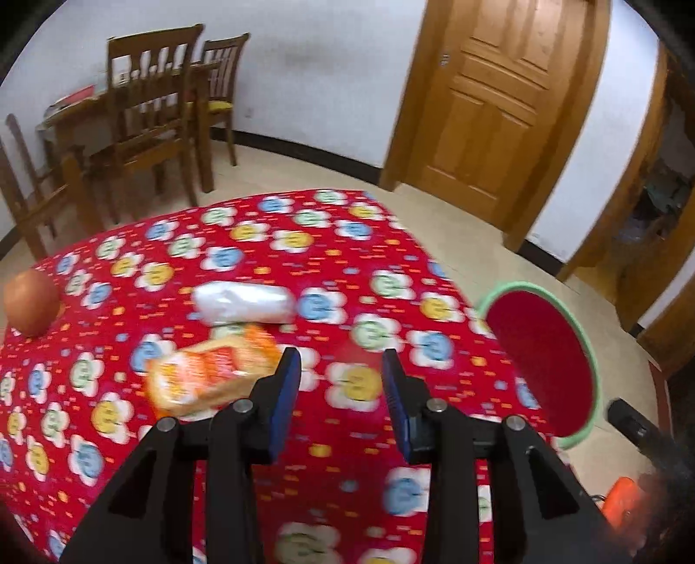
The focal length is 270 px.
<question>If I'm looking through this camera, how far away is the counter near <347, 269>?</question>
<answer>25.4 cm</answer>
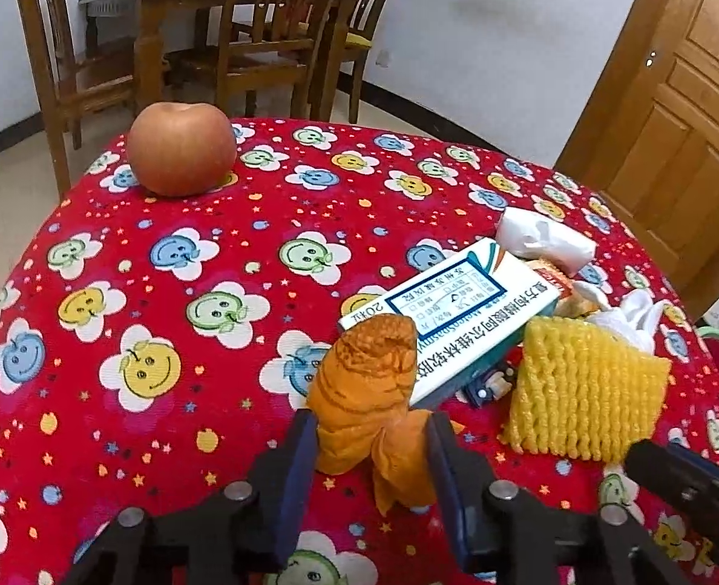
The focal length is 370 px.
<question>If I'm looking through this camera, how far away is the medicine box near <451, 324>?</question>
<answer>14.5 cm</answer>
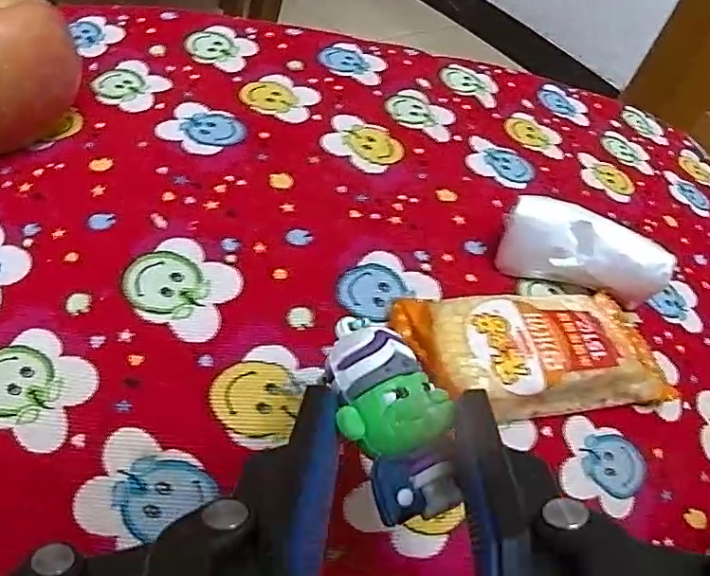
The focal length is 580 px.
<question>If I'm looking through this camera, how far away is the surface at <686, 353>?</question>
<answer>22.7 cm</answer>
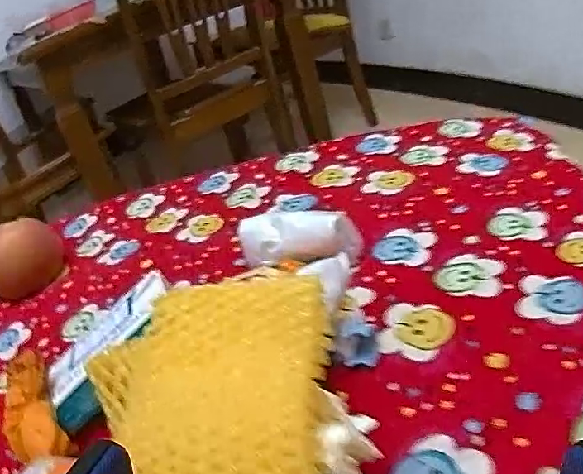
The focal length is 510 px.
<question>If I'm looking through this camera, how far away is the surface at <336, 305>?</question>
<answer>21.5 cm</answer>
